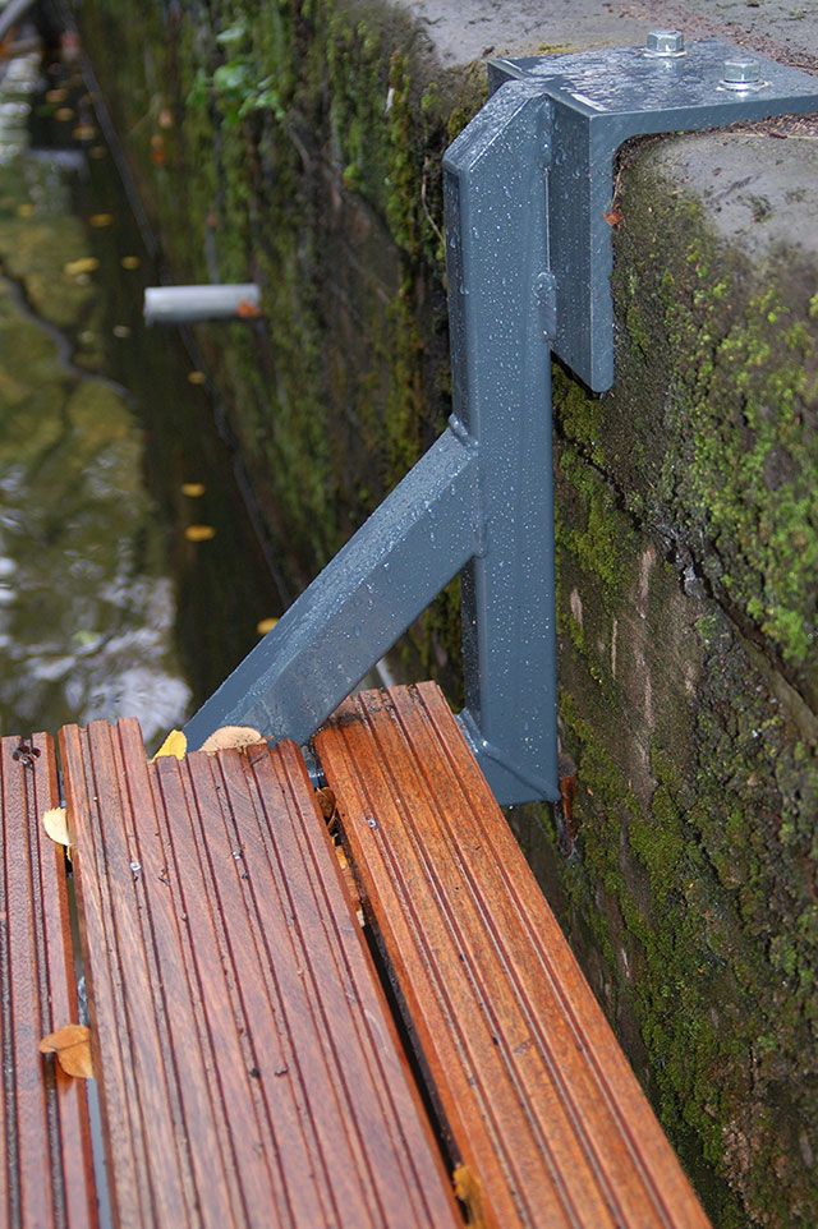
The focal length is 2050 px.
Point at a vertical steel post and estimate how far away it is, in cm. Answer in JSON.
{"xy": [505, 435], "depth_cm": 172.2}
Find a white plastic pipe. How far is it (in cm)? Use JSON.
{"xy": [198, 303], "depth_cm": 326.6}
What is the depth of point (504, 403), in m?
1.71
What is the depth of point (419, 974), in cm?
150.8
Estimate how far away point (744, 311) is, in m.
1.44
